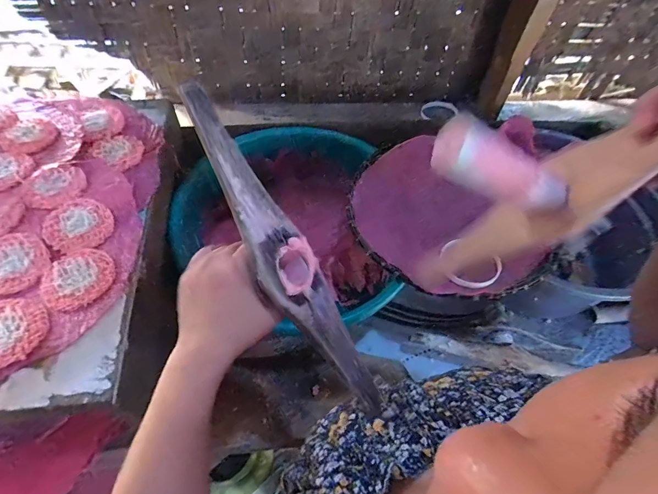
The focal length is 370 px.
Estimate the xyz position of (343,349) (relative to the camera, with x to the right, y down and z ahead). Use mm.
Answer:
(13, 89, 321)

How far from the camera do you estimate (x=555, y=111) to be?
2.788 ft

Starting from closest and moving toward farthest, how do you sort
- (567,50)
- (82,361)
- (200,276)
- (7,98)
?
(200,276) < (82,361) < (7,98) < (567,50)

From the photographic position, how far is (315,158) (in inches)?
30.01

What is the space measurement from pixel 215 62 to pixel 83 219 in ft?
1.669

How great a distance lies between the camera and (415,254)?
2.027 ft

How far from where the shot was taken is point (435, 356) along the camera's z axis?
0.662 m

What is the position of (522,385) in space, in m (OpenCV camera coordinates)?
(0.176, 0.126, 0.334)

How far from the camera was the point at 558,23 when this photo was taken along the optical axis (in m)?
0.894

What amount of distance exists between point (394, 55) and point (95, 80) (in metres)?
0.728

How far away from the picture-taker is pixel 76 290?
0.438 metres

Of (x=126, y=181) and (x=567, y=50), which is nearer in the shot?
(x=126, y=181)

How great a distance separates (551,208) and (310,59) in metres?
0.727

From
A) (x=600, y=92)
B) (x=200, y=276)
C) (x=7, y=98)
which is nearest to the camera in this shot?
(x=200, y=276)

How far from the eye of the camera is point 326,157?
29.75 inches

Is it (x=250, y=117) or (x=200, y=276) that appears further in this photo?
(x=250, y=117)

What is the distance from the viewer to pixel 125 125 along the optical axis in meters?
0.610

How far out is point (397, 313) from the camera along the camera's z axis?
0.708 meters

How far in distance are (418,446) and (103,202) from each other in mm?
492

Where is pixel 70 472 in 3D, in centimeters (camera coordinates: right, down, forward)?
(-39.0, 33.9, 55.6)

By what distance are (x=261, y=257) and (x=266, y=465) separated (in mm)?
1058

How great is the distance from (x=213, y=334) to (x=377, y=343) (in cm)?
44.2

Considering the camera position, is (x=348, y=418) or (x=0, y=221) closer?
(x=348, y=418)
